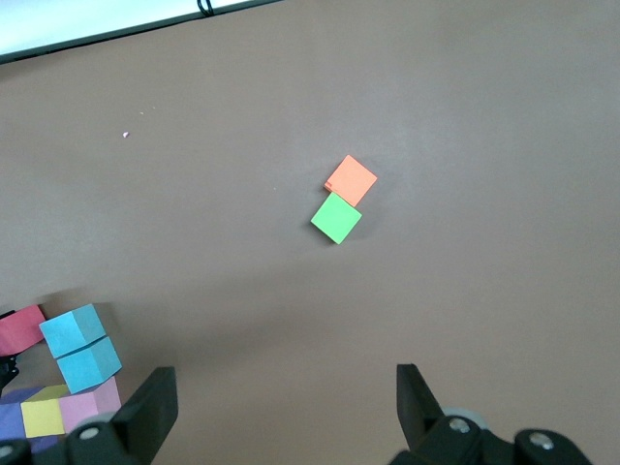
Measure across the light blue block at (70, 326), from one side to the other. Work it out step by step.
True size ≈ 6.3 cm
Edge pixels: (65, 312), (80, 348)
Size in the image = √((80 − 65)² + (348 − 312)²) = 39 px
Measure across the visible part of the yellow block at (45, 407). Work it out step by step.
True size ≈ 7.7 cm
Edge pixels: (43, 388), (48, 435)
Size in the image = √((48 − 43)² + (435 − 388)²) = 47 px
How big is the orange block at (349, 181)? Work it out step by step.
True size ≈ 5.9 cm
Edge pixels: (339, 196), (362, 166)
Size in the image = √((362 − 339)² + (196 − 166)²) = 38 px
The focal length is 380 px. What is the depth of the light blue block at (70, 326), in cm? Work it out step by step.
Distance from the camera = focal length × true size ÷ size in the image = 380 × 6.3 ÷ 39 = 61.4 cm
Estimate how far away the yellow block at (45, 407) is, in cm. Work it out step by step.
Distance from the camera = focal length × true size ÷ size in the image = 380 × 7.7 ÷ 47 = 62.3 cm
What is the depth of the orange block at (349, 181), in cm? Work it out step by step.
Distance from the camera = focal length × true size ÷ size in the image = 380 × 5.9 ÷ 38 = 59.0 cm
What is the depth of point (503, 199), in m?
0.64
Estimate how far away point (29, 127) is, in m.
0.64
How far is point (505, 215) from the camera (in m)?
0.65
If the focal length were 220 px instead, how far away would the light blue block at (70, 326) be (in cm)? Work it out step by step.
Distance from the camera = focal length × true size ÷ size in the image = 220 × 6.3 ÷ 39 = 35.5 cm
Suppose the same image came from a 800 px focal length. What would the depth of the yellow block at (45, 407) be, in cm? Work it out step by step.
Distance from the camera = focal length × true size ÷ size in the image = 800 × 7.7 ÷ 47 = 131.1 cm
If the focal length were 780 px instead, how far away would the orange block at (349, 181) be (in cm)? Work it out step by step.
Distance from the camera = focal length × true size ÷ size in the image = 780 × 5.9 ÷ 38 = 121.1 cm
